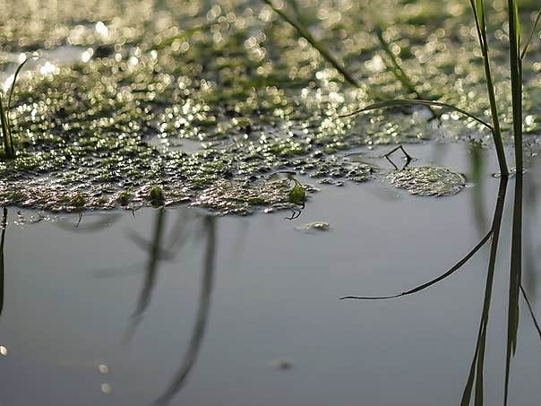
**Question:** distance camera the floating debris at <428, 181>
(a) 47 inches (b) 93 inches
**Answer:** a

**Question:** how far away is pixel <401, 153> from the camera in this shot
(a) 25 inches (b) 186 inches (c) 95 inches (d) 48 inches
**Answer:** d

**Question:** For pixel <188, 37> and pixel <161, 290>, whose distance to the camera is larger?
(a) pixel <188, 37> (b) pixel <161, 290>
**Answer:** a

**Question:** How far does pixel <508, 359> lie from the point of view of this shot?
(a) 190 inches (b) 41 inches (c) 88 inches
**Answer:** b

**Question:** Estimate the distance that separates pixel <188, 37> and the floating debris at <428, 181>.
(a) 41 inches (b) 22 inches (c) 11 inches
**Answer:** c

